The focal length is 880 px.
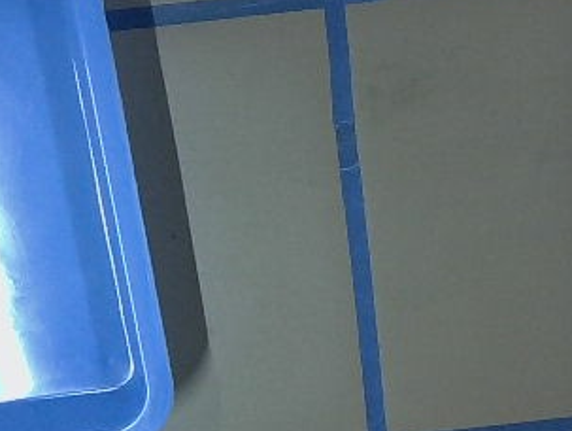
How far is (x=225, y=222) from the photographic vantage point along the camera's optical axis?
448 millimetres

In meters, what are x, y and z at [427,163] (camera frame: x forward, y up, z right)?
(0.436, 0.026, 0.071)

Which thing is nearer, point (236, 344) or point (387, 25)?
point (387, 25)

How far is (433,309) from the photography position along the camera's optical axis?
456 millimetres

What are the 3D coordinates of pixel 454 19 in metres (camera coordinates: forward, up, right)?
(0.417, 0.094, 0.081)

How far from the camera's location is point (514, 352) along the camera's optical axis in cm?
46.0

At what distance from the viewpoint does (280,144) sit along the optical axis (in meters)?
0.437

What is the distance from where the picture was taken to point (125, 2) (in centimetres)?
42.3

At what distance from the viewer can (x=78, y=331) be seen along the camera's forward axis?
466mm

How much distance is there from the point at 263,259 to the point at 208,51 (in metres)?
0.108

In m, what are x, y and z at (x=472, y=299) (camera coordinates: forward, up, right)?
(0.454, -0.044, 0.097)

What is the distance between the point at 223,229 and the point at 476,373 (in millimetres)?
154

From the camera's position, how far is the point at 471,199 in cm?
44.0

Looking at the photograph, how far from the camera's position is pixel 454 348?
461 mm

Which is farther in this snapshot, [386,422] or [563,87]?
[386,422]

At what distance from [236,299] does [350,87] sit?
0.124 m

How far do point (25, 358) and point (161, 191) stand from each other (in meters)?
0.116

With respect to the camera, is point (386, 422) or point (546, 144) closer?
point (546, 144)

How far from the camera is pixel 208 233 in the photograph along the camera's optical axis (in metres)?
0.450

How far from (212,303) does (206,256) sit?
1.01 inches

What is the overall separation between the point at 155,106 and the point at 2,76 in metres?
0.074
